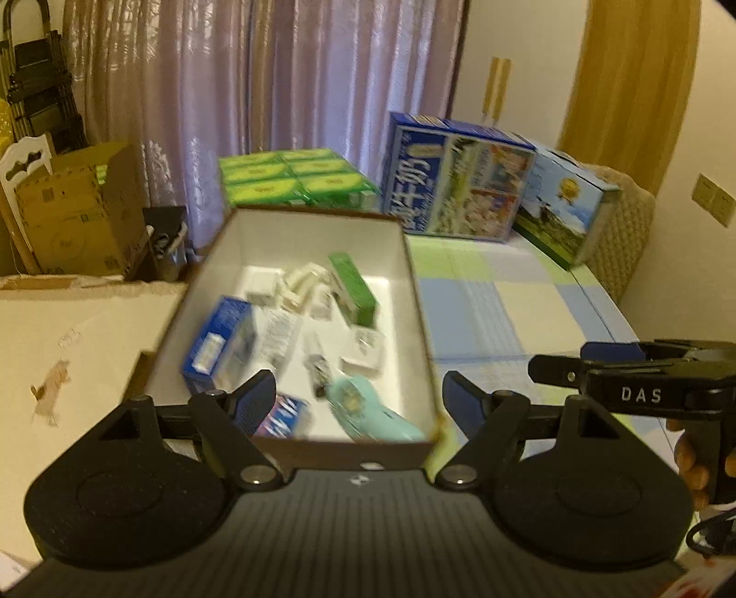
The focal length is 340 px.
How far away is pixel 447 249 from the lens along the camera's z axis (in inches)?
25.73

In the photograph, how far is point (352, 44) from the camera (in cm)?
114.3

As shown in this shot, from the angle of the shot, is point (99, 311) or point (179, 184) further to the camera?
point (179, 184)

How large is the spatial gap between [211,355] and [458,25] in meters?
1.58

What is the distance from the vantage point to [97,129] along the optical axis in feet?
3.92

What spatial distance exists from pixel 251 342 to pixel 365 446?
0.23m

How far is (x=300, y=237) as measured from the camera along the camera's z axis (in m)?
0.50

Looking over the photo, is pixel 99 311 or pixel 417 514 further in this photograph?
pixel 99 311

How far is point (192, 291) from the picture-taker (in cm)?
34.2

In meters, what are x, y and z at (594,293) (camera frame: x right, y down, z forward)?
(0.491, -0.001, 0.609)

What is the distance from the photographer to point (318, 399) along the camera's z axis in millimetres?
376

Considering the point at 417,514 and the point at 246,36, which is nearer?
the point at 417,514

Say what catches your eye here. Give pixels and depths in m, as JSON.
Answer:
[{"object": "blue carton", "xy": [215, 345], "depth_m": 0.335}, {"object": "open cardboard box", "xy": [77, 212], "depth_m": 0.755}, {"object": "brown cardboard box", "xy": [416, 294], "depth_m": 0.362}, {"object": "green carton", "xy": [354, 287], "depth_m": 0.451}]

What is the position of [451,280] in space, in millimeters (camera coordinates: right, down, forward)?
(153, -22, 581)

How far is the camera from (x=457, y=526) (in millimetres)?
46

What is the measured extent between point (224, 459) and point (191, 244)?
1.87m

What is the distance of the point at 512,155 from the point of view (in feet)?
1.84

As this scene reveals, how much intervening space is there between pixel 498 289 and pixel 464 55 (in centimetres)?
118.5
